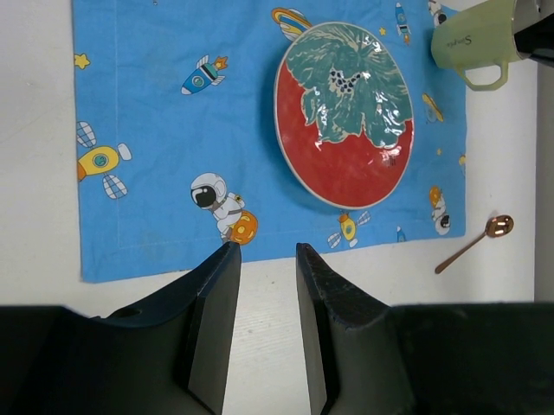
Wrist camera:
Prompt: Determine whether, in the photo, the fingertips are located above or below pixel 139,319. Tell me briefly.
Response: In the photo, the fingertips are above pixel 139,319.

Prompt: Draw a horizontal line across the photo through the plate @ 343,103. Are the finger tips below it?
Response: Yes.

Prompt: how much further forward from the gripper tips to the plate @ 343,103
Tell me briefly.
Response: Approx. 27.3 cm.

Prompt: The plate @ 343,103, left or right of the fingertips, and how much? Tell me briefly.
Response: 8.3 cm right, roughly.

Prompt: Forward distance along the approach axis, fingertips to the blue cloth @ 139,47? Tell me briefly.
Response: Something like 21.3 cm.

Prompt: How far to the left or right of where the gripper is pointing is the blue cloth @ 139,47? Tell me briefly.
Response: For the blue cloth @ 139,47: 11.5 cm left.

